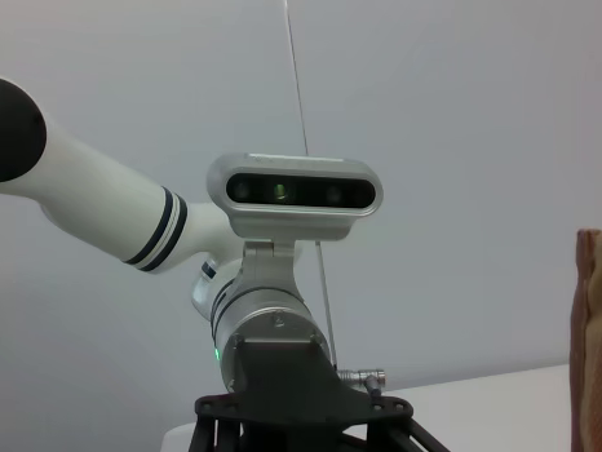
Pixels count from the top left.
Depth-wise, of the spot at pixel (101, 230) and the spot at pixel (441, 351), the nearer is the spot at pixel (101, 230).
The estimated distance from the spot at pixel (461, 350) to the spot at pixel (544, 298) is 11.0 cm.
Along the camera's viewing axis, the spot at pixel (461, 350) is 88.9 cm out.
The distance from the camera to the spot at pixel (125, 82) is 83.2 cm.
